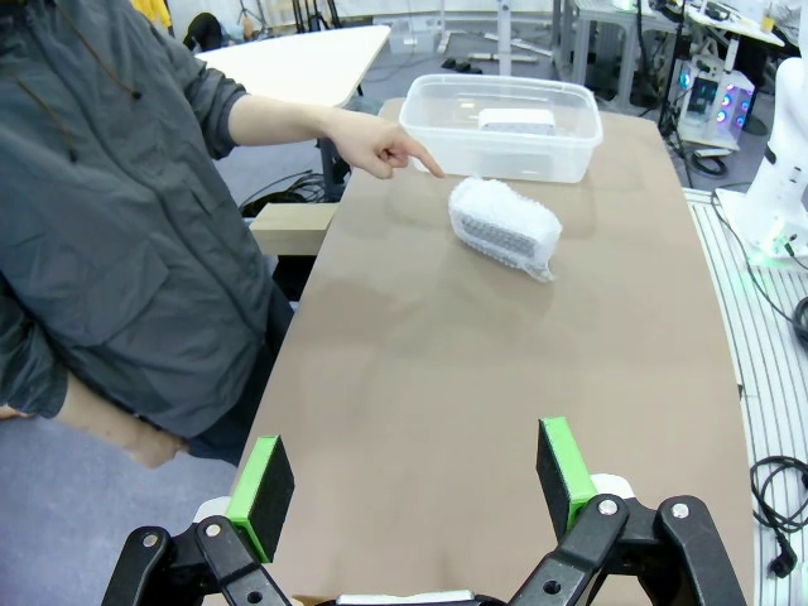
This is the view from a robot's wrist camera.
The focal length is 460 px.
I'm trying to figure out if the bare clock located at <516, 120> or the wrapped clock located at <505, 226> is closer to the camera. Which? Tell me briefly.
The nearer one is the wrapped clock.
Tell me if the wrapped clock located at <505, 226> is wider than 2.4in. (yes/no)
yes
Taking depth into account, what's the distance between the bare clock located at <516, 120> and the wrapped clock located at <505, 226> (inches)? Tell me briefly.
Close to 11in.
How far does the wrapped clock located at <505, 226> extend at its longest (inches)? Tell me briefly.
It's about 6in long.
